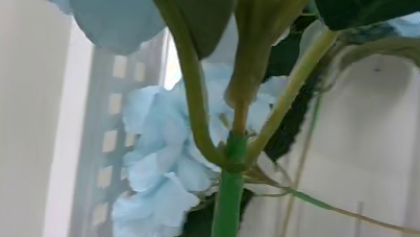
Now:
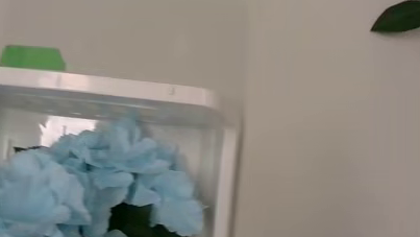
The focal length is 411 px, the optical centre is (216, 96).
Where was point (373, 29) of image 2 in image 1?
out of view
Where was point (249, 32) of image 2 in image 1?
out of view
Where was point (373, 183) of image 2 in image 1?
out of view
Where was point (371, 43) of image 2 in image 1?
out of view
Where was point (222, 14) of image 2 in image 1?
out of view
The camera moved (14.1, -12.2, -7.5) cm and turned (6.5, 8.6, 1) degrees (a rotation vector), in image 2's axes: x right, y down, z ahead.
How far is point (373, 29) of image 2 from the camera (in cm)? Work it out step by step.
In image 1: out of view, so can't triangulate
Depth ~ 47.2 cm
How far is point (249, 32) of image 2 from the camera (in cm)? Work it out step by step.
In image 1: out of view, so can't triangulate
Depth ~ 46.1 cm
